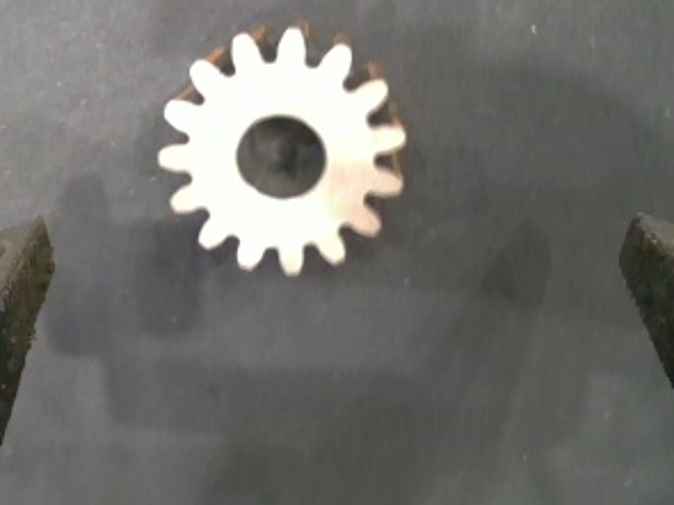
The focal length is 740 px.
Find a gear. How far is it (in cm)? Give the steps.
Location: (282, 87)
Endpoints: (247, 35), (310, 243)
Size in the image = sqrt((310 - 247)^2 + (243 - 35)^2) = 217 px
True size ≈ 3.6 cm
Depth = focal length * true size / size in the image = 740 * 3.6 / 217 = 12.3 cm
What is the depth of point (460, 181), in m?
0.149
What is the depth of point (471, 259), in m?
0.155
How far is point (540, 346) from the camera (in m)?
0.162
